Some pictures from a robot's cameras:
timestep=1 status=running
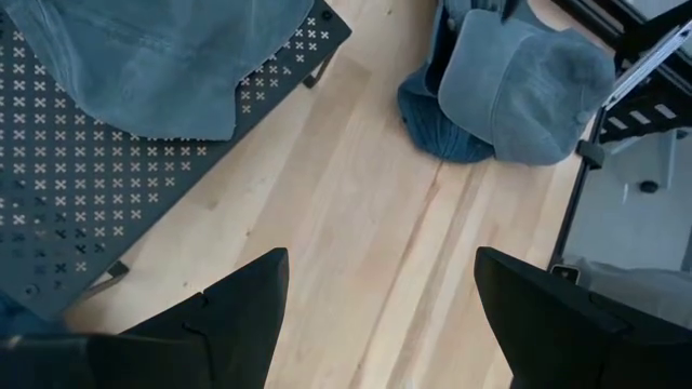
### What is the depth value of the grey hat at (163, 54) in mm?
208 millimetres or so.

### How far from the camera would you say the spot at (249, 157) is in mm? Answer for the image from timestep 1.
Maybe 413 millimetres.

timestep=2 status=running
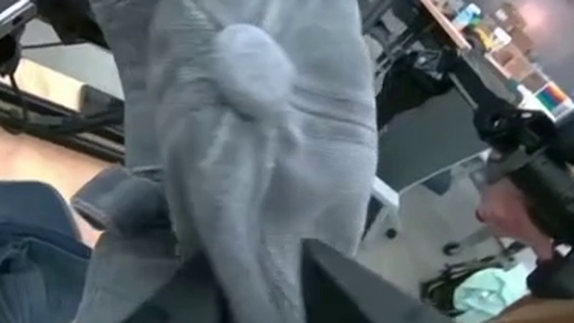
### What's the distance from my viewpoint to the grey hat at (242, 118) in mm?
About 102 millimetres from the camera.

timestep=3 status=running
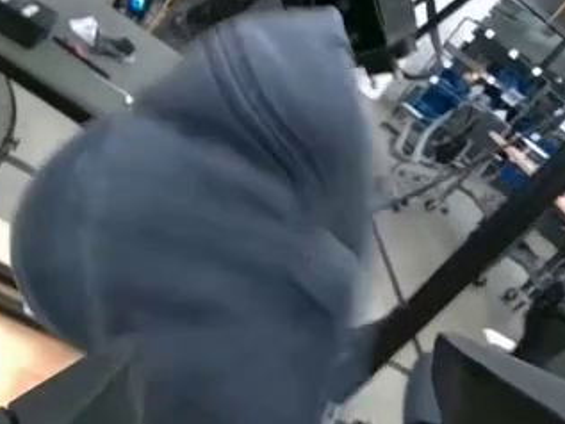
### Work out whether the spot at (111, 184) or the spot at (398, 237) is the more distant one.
The spot at (398, 237).

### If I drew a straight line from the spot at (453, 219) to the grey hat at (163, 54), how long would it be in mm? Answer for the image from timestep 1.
Around 399 millimetres.

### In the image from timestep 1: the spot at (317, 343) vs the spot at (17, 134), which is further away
The spot at (317, 343) sits farther back.

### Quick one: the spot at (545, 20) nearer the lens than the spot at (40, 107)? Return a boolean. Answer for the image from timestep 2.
False

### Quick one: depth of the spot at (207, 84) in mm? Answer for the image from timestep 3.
It's about 186 millimetres away.

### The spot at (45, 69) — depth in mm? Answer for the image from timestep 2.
Maybe 832 millimetres.

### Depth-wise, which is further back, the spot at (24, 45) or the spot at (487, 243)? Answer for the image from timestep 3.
The spot at (24, 45), I'd say.

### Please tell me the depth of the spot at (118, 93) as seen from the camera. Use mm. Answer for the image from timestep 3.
I'd estimate 1128 millimetres.

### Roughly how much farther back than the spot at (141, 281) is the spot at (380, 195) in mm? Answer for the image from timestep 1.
Around 89 millimetres, I think.

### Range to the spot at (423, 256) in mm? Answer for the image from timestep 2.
Approximately 3653 millimetres.

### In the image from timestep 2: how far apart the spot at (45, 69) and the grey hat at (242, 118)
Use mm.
About 856 millimetres, straight-line.

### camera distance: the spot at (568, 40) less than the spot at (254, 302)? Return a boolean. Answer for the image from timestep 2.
False

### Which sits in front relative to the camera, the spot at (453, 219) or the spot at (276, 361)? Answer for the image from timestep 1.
The spot at (276, 361) is closest.

